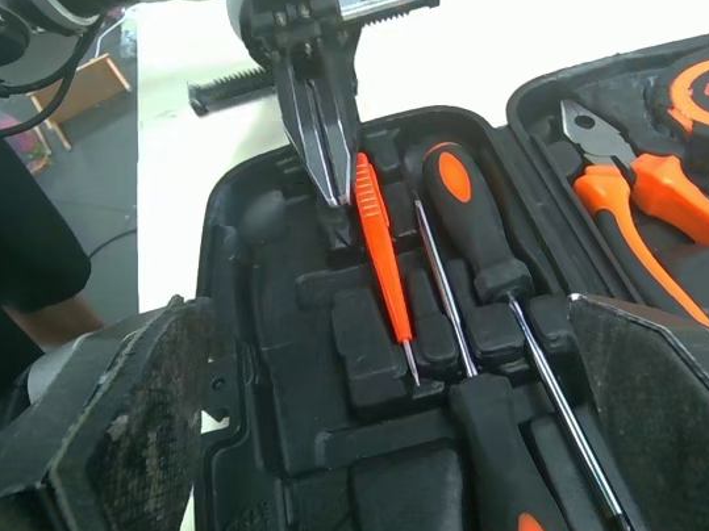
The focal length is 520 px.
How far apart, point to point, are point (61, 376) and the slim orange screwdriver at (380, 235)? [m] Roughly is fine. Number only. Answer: 0.17
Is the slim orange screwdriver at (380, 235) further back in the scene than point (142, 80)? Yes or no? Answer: No
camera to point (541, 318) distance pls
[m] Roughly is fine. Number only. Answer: 0.20
